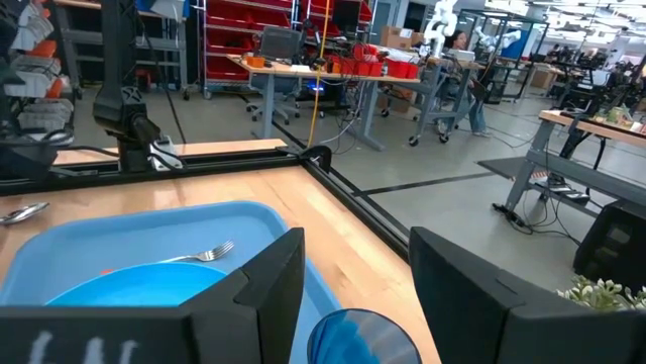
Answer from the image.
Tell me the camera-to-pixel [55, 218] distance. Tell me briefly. Around 1.6 ft.
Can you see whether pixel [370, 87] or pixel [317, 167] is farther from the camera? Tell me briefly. Pixel [370, 87] is deeper.
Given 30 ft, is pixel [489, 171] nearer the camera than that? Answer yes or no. Yes.
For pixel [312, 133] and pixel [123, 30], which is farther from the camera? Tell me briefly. The farther one is pixel [312, 133].
